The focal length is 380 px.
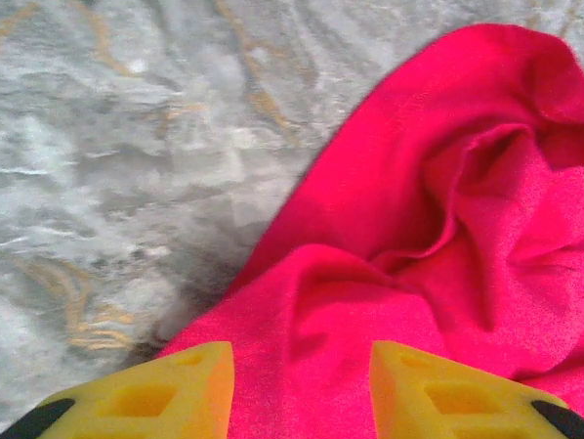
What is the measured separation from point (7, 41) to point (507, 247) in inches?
7.35

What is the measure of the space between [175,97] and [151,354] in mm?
96

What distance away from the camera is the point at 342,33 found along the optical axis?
0.149 meters

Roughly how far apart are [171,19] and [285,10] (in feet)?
0.135

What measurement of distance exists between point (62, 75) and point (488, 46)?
0.563ft

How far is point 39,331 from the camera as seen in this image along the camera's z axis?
12.9 cm

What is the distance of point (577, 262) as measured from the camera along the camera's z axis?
0.648 ft

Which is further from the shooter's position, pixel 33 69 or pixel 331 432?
pixel 331 432

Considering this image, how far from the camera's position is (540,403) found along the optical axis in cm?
6.2

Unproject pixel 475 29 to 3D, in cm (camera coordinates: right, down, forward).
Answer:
(8.1, -8.4, 16.7)

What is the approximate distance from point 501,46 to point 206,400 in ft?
0.612

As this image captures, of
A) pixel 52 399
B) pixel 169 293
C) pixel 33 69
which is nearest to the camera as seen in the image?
pixel 52 399

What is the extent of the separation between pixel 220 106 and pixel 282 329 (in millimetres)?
86

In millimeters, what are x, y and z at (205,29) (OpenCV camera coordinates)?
(-29, -65, 130)

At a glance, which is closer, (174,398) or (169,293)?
(174,398)

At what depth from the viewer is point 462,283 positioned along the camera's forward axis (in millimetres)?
162

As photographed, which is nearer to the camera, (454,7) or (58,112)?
(58,112)

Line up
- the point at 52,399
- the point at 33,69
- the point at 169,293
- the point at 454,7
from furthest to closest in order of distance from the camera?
the point at 454,7, the point at 169,293, the point at 33,69, the point at 52,399

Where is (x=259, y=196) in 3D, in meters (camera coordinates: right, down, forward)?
(-0.013, -0.009, 0.150)

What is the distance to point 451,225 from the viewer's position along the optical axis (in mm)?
161

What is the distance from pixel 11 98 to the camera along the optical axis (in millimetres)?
113

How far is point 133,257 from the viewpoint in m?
0.136

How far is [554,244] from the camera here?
18.7 cm
